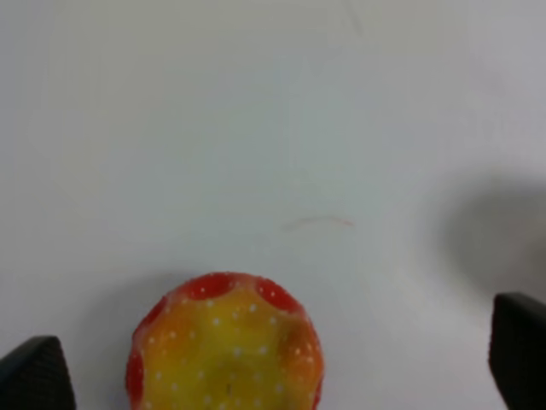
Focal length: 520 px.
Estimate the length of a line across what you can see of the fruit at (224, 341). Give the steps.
Actual span ≈ 5.9 cm
Endpoints: (132, 341), (318, 341)
Apparent span = 318 - 132 = 186 px
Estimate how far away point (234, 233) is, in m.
0.217
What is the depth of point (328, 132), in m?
0.230
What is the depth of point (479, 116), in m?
0.241
